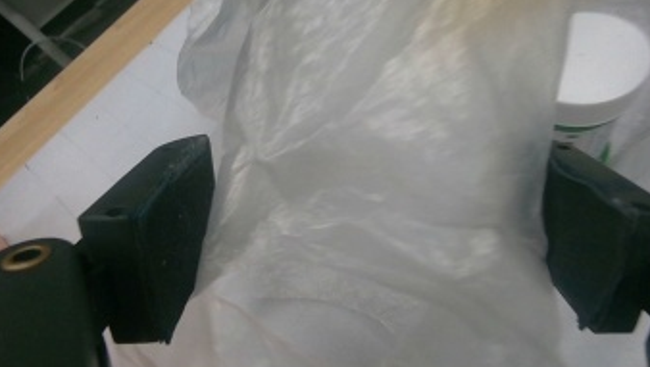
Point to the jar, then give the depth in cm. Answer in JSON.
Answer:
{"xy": [595, 83], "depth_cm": 12.6}

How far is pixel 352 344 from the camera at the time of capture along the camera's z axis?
0.535ft

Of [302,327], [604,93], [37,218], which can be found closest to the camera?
[604,93]

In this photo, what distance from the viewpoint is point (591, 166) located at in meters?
0.09

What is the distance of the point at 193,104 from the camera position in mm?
263

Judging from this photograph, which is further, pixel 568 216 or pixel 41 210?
pixel 41 210

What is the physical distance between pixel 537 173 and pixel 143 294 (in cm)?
8.9

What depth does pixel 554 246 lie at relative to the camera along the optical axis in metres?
0.09

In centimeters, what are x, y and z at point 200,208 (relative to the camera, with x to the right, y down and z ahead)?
(-3.0, 0.6, 10.2)

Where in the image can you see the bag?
[385, 150]

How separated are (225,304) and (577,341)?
141mm

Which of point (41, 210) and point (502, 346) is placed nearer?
point (502, 346)

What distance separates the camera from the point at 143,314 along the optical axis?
0.08 metres

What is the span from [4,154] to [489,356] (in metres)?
0.36

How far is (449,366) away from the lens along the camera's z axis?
14.6cm

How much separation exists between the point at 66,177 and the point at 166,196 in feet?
0.74

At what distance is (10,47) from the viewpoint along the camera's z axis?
131.6 cm

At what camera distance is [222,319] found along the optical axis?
186mm

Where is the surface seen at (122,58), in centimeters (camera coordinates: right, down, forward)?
(-16.4, -10.1, 34.4)
